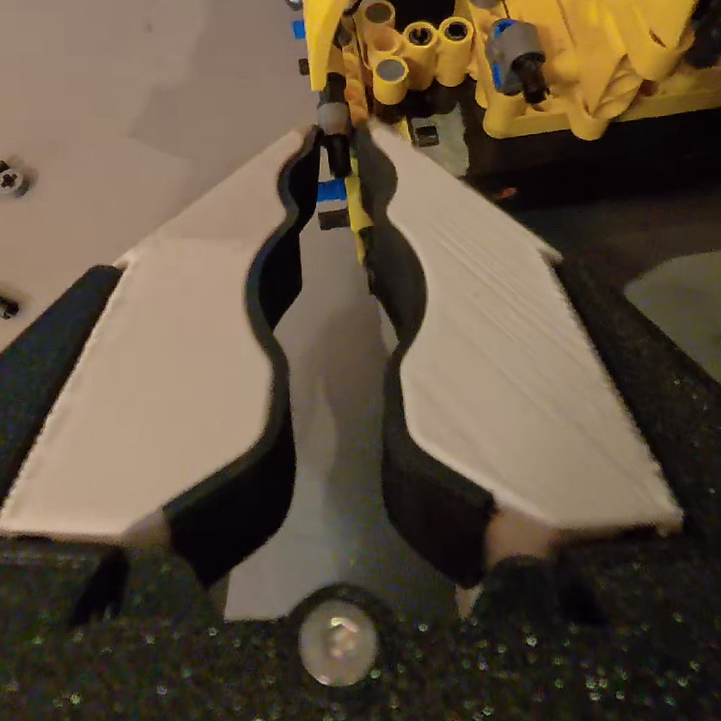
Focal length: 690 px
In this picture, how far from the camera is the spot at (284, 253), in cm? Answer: 10.0 centimeters
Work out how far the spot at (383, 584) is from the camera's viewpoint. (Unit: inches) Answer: 6.4 inches
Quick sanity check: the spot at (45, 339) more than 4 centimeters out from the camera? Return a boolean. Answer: true
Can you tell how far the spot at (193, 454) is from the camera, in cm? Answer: 7.4 centimeters
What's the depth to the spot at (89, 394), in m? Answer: 0.079 meters
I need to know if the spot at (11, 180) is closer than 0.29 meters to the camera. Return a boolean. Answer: true
